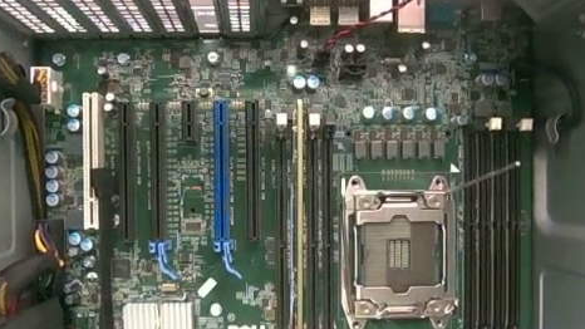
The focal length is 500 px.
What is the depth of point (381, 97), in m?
0.328
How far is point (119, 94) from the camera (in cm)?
32.3
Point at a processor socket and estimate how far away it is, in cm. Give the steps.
Location: (397, 239)
Opposite edges: (397, 192), (399, 318)
Size in the image = √((399 − 397)² + (318 − 192)²) = 126 px
Real size ≈ 8.3 cm
Depth = focal length × real size ÷ size in the image = 500 × 8.3 ÷ 126 = 32.9 cm
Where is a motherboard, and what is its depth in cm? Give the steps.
Location: (335, 196)
Opposite edges: (66, 227), (530, 213)
Size in the image = √((530 − 66)² + (227 − 213)²) = 464 px
Real size ≈ 30.7 cm
Depth = focal length × real size ÷ size in the image = 500 × 30.7 ÷ 464 = 33.1 cm
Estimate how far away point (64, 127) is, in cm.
32.2
